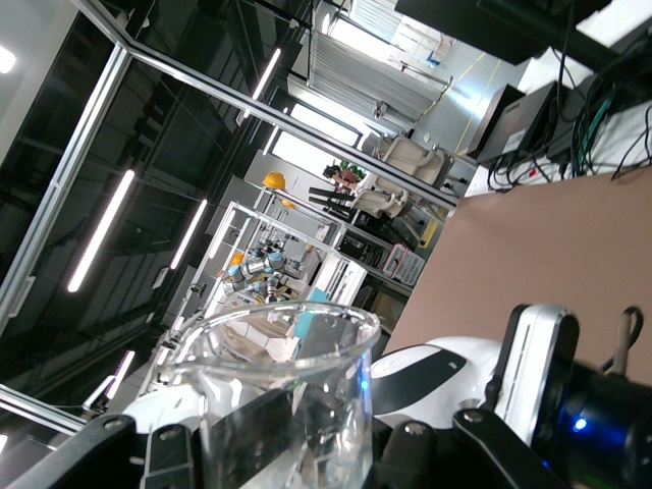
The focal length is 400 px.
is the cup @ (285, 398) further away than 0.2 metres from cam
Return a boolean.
false
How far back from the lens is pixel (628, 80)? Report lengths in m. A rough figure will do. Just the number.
0.64
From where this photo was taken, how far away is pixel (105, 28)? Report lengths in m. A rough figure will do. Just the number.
1.04
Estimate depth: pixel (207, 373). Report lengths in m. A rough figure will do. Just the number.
0.09
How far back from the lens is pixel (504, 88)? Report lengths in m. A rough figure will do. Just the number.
1.17
